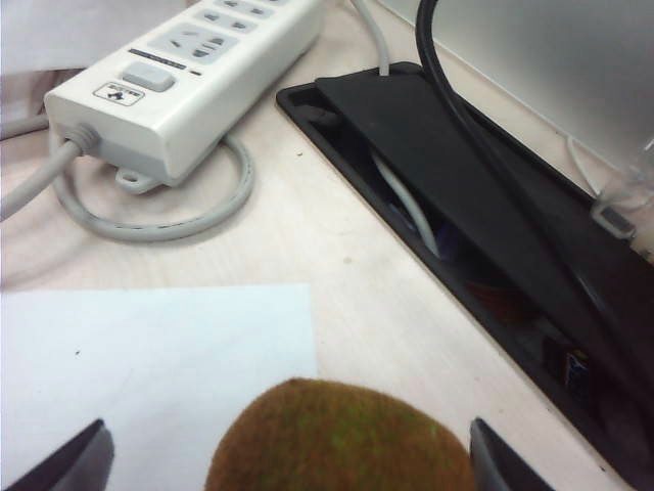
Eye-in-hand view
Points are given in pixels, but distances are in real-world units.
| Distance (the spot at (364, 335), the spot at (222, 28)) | 0.182 m |
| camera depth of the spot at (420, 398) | 0.170 m |
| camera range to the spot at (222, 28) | 0.253 m |
